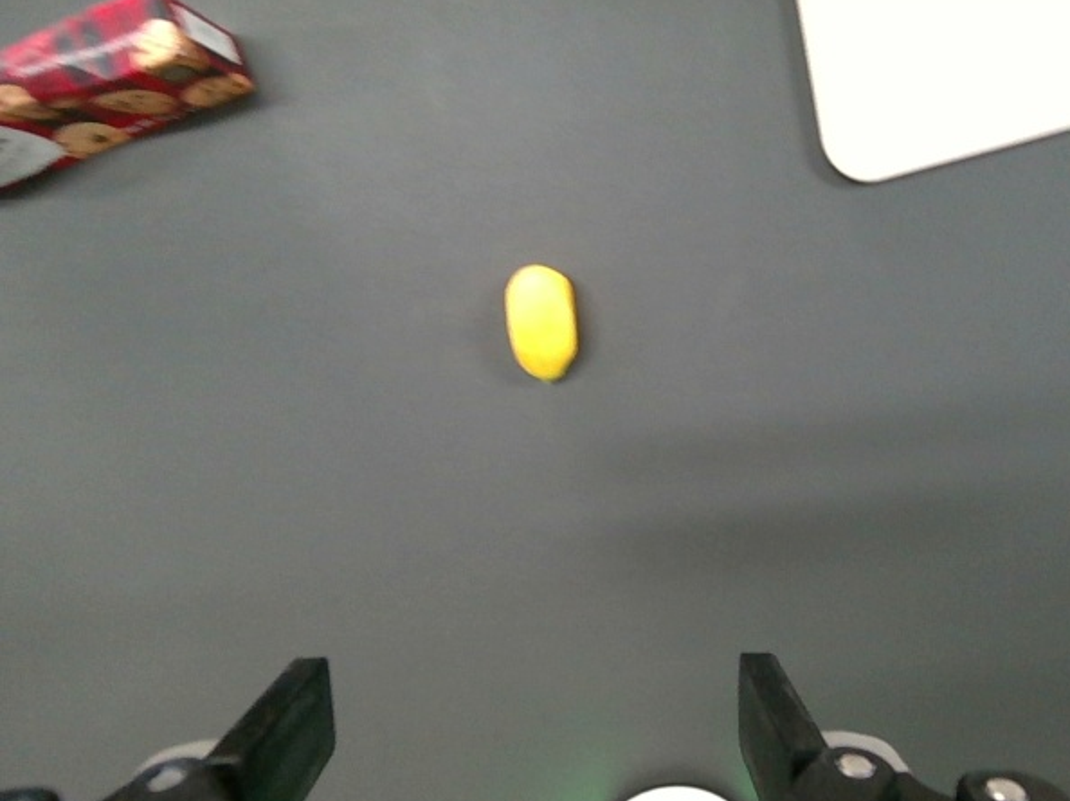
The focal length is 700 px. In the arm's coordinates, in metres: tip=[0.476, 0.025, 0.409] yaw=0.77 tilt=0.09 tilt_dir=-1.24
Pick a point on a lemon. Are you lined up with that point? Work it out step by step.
Lemon: pixel (544, 323)
Where the gripper would land: (581, 379)
Gap right in the picture ≈ -0.024 m
Gap up in the picture ≈ 0.047 m
Picture right, in the arm's axes = (cos(yaw), sin(yaw)) = (cos(0.77), sin(0.77)) = (0.718, 0.696)
Picture up, in the arm's axes = (-sin(yaw), cos(yaw)) = (-0.696, 0.718)
Move = gap right × picture right + gap up × picture up = -0.024 × (0.718, 0.696) + 0.047 × (-0.696, 0.718) = (-0.050, 0.017) m
Target = tip + move = (0.476, 0.025) + (-0.050, 0.017) = (0.426, 0.042) m
Length of the move = √((-0.050)² + 0.017²) = 0.053 m
Lined up (within 0.02 m)? 0.053 ≥ 0.02, so no
